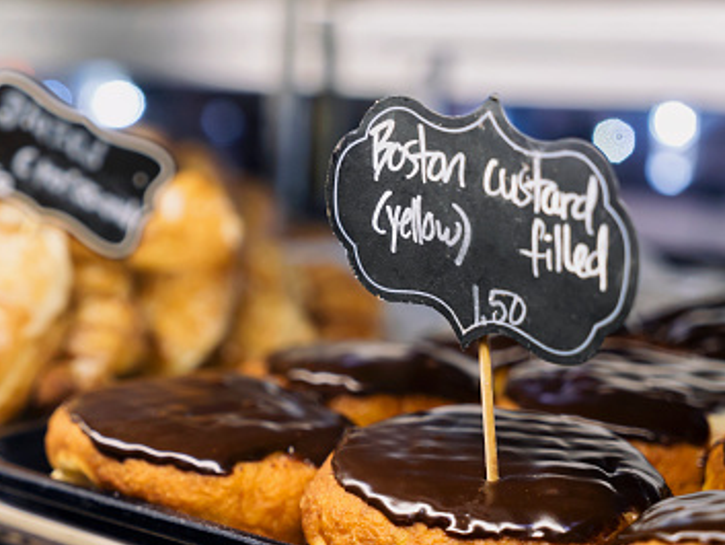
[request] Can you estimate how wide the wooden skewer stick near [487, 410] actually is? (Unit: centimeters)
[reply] Probably around 0.3 cm.
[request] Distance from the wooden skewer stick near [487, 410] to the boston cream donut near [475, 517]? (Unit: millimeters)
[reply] That's roughly 33 mm.
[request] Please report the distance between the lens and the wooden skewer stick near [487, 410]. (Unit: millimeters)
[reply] Its depth is about 428 mm.
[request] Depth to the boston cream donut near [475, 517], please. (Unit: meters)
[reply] Depth: 0.408 m.
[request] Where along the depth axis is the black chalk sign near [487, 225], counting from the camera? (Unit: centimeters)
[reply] It's about 41.6 cm away.
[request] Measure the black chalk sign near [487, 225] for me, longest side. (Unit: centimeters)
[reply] close to 8.4 cm
